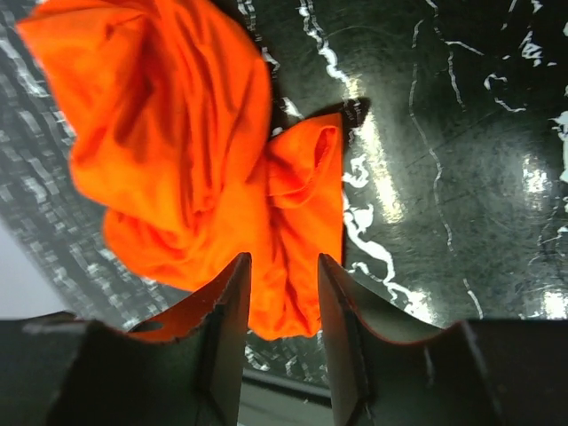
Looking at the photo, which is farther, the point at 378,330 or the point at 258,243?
the point at 258,243

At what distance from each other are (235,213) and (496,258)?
16.4cm

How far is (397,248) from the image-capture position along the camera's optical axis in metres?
0.236

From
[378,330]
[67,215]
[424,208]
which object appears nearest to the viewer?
[378,330]

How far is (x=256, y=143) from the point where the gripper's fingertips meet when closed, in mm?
98

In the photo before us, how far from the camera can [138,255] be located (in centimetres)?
32.3

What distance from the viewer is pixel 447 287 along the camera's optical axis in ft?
0.761

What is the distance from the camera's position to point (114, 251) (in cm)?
33.1

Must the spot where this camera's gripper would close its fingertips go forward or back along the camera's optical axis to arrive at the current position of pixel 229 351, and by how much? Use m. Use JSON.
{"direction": "back", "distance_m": 0.054}

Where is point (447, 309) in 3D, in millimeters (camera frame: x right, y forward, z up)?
(112, 241, -65)

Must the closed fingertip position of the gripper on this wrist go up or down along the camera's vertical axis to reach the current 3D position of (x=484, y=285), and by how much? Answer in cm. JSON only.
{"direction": "down", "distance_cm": 2.4}

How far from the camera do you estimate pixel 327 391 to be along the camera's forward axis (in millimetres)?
382

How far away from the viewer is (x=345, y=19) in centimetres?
17.8

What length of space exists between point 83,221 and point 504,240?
47.7 centimetres

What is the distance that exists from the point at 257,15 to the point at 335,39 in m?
0.050

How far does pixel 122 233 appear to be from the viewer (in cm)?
31.3

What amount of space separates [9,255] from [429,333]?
2.811ft

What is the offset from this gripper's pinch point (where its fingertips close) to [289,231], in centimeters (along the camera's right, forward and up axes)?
(0.3, 11.3, 0.9)

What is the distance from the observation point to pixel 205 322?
3.08 inches

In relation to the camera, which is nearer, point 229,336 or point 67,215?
point 229,336

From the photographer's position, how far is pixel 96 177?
0.207m

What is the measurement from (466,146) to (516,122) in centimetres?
2.4

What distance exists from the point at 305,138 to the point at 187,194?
84 millimetres

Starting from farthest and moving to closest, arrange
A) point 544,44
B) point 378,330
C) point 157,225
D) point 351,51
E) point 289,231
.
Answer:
point 289,231 > point 157,225 > point 351,51 > point 544,44 > point 378,330

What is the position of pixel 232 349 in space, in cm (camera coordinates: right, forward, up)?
(-1.6, 10.2, -3.9)

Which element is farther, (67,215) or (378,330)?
(67,215)

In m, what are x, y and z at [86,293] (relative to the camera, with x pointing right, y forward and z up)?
(-0.357, 0.611, -0.136)
